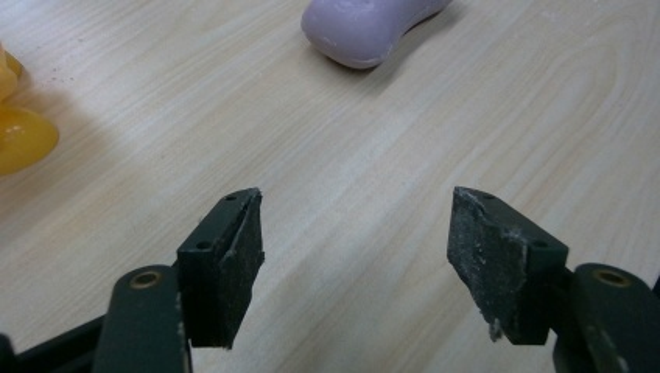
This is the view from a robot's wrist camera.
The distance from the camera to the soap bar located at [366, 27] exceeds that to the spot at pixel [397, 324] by 3.5 cm.
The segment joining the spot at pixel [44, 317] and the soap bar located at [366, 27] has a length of 17.2 cm.
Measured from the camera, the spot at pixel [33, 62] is 18.9 cm away.
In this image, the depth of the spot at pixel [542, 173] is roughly 14.0 cm.
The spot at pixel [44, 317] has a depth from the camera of 12.2 cm.
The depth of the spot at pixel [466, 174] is 14.2 cm.
